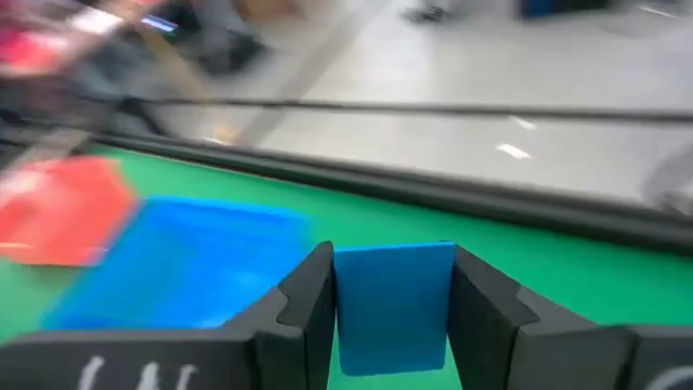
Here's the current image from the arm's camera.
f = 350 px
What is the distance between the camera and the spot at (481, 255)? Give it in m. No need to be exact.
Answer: 0.2
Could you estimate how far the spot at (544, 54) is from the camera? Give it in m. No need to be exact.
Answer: 1.7
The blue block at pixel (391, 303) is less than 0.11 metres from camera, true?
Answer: Yes
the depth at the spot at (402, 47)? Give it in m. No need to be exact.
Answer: 2.3
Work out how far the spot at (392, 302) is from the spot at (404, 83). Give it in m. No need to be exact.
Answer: 2.0
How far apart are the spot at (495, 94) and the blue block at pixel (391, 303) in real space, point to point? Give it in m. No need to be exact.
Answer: 1.8
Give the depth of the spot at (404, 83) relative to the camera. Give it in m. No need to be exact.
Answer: 2.0
